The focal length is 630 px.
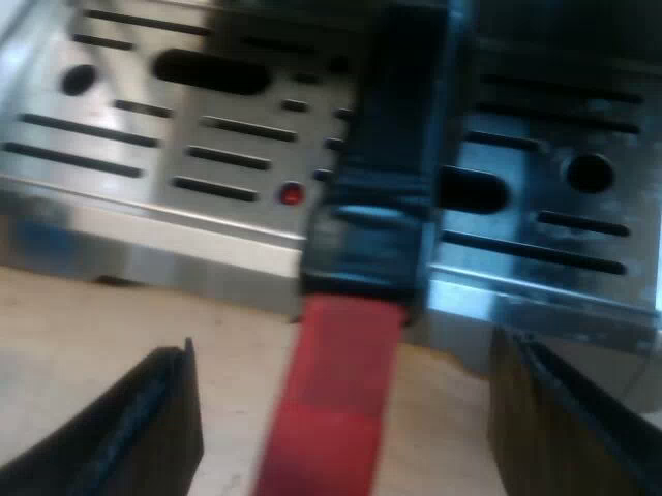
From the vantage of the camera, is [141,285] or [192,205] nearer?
[192,205]

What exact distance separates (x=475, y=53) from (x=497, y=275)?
10.7 centimetres

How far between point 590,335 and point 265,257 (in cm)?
12.0

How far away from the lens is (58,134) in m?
0.27

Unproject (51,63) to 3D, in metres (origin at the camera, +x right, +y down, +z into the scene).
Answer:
(-0.132, -0.090, 0.291)

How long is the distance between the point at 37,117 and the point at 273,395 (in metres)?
0.16

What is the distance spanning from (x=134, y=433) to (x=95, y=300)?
0.22 m

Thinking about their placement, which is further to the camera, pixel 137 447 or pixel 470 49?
pixel 470 49

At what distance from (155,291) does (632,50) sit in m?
0.23

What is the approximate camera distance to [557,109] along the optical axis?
0.26 m

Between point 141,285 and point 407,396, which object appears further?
point 141,285

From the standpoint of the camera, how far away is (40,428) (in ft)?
0.89

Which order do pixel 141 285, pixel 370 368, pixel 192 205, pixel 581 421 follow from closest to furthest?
1. pixel 581 421
2. pixel 370 368
3. pixel 192 205
4. pixel 141 285

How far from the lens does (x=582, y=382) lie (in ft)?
0.31

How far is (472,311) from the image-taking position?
0.23 m

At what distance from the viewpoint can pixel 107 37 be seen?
296 mm

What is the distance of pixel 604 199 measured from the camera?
23.9 centimetres

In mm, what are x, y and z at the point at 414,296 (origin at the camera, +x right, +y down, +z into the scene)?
(14, 7, 122)

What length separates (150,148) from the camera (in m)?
0.27

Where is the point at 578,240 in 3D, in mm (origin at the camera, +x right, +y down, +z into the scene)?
(87, -7, 232)

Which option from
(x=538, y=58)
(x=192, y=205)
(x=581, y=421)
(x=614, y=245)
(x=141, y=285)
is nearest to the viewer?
(x=581, y=421)

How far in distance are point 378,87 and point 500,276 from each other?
0.10 meters

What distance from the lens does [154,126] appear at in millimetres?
270
